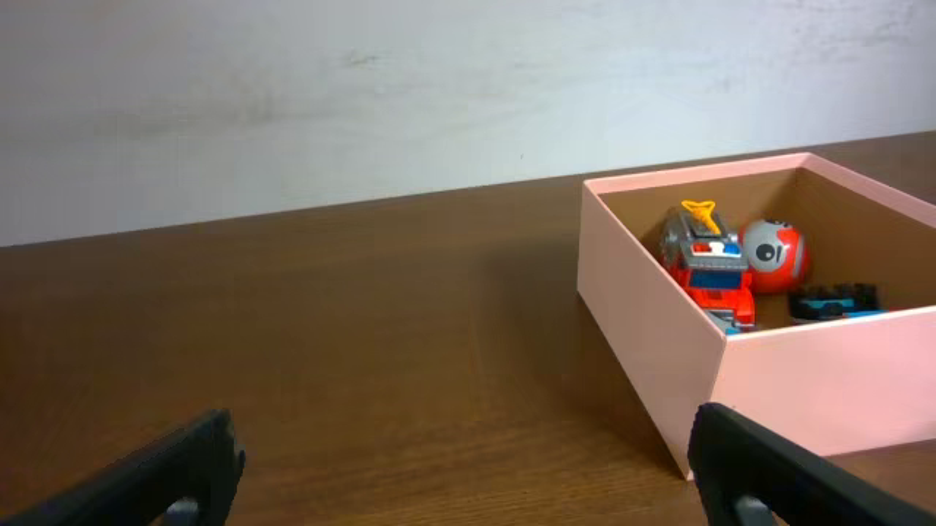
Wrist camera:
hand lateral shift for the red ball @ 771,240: Right 0.229 m.
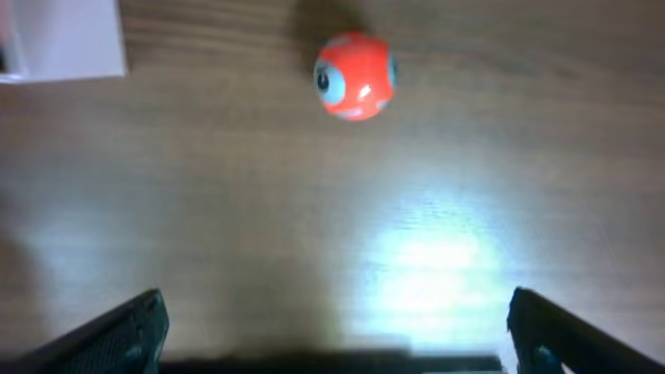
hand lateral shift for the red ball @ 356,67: Right 0.017 m.
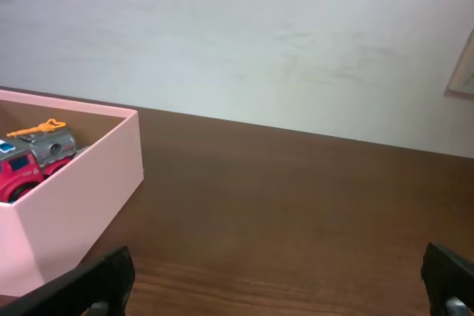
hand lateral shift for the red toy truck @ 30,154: Left 0.261 m.
